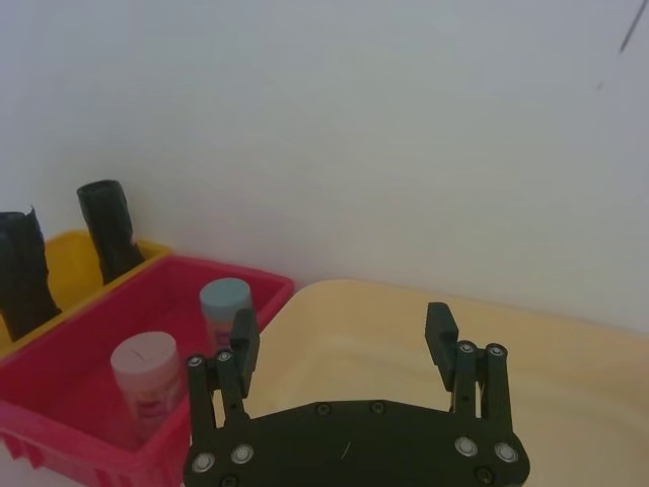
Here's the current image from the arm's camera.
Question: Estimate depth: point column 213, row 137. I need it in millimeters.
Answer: 428 mm

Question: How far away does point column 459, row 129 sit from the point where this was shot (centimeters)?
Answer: 32.8 cm

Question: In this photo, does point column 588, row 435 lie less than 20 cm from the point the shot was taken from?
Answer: no

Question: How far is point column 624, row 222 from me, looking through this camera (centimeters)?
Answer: 31.4 cm

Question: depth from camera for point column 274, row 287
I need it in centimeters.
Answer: 44.1 cm

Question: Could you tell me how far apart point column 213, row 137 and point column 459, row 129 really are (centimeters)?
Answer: 25.3 cm

